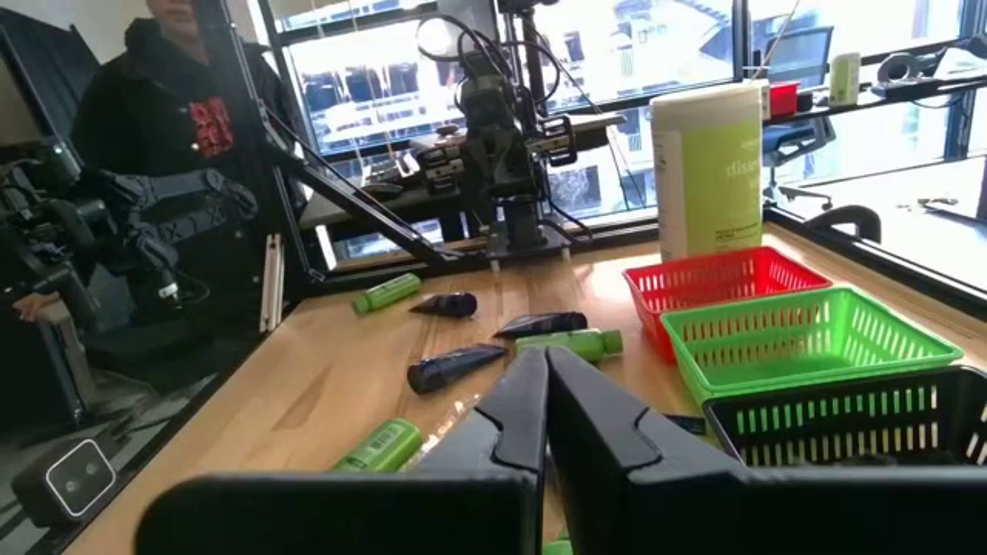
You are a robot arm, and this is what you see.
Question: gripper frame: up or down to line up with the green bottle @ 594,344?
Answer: It's down.

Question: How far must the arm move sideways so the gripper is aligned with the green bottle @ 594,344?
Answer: Maybe 70mm right.

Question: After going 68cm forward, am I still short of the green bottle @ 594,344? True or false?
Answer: False

